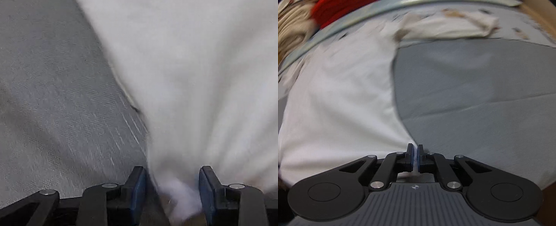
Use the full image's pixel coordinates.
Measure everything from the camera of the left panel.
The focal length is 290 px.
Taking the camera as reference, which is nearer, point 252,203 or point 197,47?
point 252,203

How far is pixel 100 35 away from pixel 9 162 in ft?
0.36

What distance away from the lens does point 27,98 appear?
0.621 ft

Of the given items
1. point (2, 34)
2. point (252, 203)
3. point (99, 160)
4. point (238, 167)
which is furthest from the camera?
point (2, 34)

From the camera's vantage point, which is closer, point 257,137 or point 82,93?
point 257,137

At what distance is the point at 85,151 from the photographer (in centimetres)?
17.7

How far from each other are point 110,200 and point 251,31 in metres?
0.14

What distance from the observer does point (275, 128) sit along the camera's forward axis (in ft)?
0.51

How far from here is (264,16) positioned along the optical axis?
168 mm

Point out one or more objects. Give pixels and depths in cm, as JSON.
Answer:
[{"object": "white T-shirt", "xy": [220, 2], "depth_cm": 17.5}]

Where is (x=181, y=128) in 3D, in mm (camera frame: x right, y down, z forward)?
(24, 9, 161)

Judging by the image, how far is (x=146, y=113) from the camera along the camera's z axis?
0.560 ft

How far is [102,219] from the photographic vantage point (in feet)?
0.26

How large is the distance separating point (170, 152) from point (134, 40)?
7.7 centimetres

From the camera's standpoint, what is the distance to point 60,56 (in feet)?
0.63

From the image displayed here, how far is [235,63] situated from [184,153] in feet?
0.20

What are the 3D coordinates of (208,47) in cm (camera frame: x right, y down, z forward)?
(4.1, -4.0, 16.5)

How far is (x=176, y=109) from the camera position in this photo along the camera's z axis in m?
0.16
